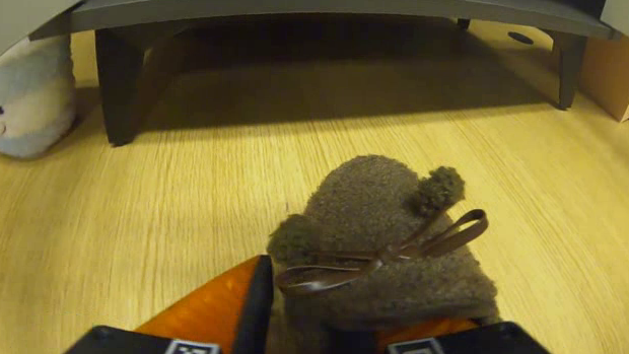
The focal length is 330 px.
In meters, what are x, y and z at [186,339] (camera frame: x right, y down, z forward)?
(-0.039, 0.061, 0.086)

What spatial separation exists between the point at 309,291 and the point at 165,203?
13.5 cm

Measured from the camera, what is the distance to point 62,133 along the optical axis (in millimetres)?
233

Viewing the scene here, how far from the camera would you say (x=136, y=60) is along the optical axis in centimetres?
20.1

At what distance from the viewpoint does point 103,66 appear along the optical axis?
0.186m

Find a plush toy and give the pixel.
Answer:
(19,96)

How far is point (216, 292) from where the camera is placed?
12.0 centimetres

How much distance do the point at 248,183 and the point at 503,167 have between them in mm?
208

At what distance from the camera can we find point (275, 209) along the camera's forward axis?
0.213 m

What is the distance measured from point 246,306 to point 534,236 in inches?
8.01

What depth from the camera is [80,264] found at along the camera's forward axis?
16.6 cm

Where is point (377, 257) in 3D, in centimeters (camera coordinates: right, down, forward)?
(2.5, 3.7, 12.6)

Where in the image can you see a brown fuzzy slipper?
(379, 244)

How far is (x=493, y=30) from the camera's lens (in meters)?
0.475

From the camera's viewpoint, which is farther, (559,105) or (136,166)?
(559,105)

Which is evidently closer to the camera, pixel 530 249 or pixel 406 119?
pixel 530 249

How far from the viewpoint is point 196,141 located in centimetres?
25.0

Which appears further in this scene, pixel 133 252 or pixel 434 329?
pixel 133 252

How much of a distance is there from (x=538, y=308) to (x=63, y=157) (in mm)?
385
